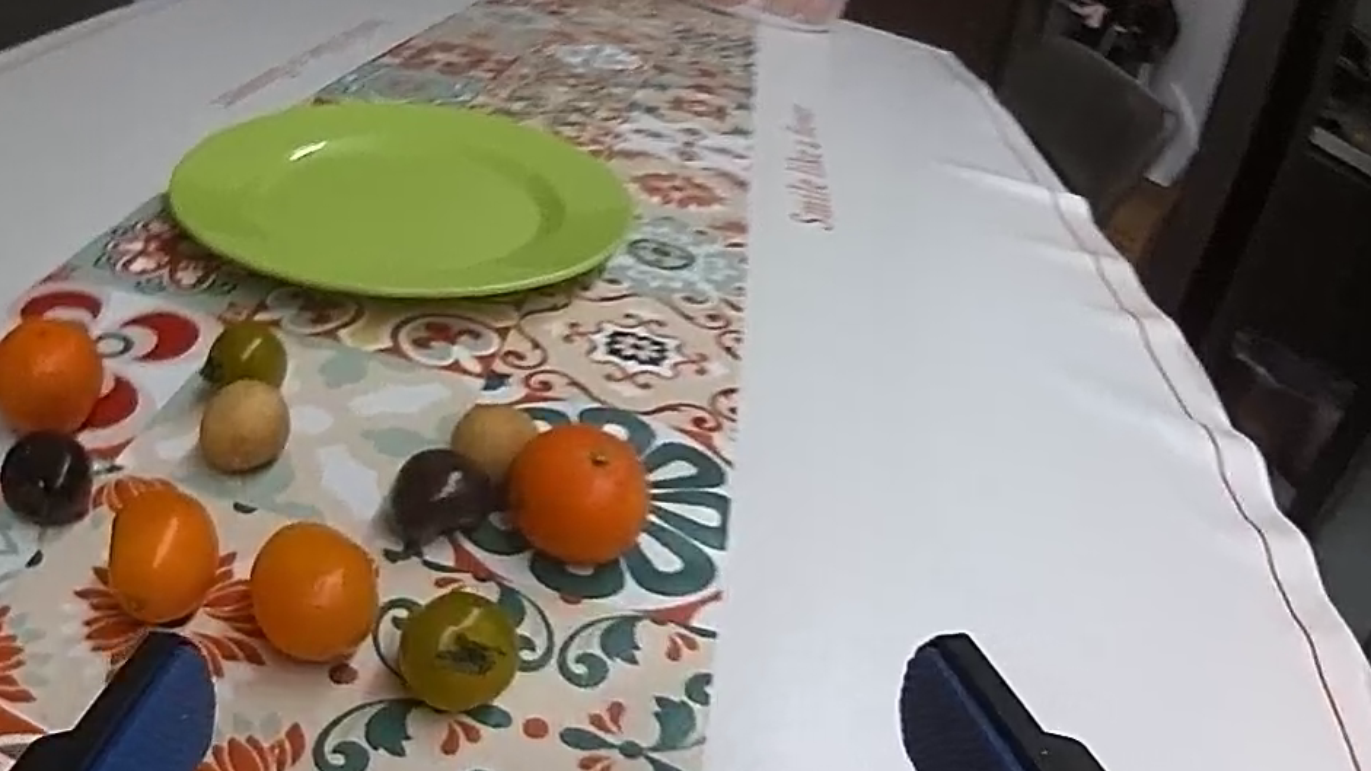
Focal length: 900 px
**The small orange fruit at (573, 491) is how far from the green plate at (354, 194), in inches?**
9.5

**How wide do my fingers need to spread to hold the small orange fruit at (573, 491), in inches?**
1.6

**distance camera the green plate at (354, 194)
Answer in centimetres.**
42.4

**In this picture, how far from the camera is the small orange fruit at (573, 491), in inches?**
9.5

